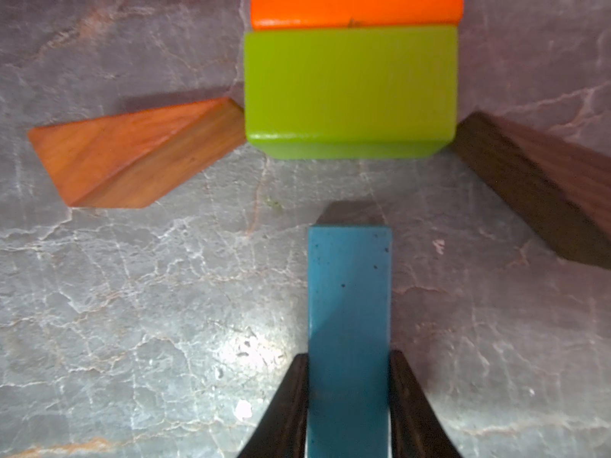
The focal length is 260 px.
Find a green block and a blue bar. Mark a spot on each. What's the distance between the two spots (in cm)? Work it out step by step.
Green block: pixel (349, 83), depth: about 7.3 cm
Blue bar: pixel (348, 285), depth: about 9.0 cm
Offset across the image: about 5.7 cm
Depth offset = 9.0 - 7.3 = 1.7 cm
Straight-line distance = sqrt(offset across the image^2 + depth offset^2) = sqrt(5.7^2 + 1.7^2) = 5.9 cm
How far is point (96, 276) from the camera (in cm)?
11.0
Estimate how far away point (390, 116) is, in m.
0.07
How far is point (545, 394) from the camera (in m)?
0.10
